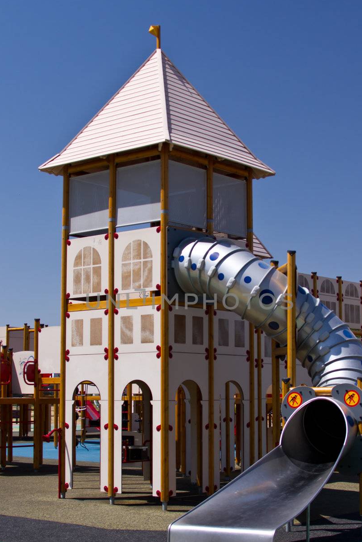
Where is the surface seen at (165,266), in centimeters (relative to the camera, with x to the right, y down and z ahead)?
(-27, -9, 1325)

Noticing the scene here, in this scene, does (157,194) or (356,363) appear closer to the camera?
(356,363)

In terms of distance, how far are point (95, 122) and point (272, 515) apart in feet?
30.4

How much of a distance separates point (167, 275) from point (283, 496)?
4957 millimetres

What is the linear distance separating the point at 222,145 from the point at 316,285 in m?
6.65

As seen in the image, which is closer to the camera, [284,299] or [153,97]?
[284,299]

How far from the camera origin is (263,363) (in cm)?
1895

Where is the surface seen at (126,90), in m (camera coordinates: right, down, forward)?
(-1.14, -3.77, 15.57)

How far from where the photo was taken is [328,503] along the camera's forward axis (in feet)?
43.3

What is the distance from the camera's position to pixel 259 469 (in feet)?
34.8

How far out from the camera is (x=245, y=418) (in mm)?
14870

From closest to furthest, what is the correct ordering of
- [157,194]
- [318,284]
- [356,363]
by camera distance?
[356,363] < [157,194] < [318,284]

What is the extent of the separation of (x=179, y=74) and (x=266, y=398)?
27.4 ft

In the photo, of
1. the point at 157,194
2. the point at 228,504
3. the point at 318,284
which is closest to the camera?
the point at 228,504

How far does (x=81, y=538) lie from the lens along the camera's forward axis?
10.1 metres

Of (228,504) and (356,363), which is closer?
(228,504)

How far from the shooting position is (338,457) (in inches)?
379

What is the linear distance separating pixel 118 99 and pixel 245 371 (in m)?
6.22

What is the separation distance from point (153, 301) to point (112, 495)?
12.0 ft

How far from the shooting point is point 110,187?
14233 millimetres

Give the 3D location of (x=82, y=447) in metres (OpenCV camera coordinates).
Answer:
(-3.62, 6.50, 26.90)

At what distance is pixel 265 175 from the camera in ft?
51.2

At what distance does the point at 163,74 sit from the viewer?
1526 cm
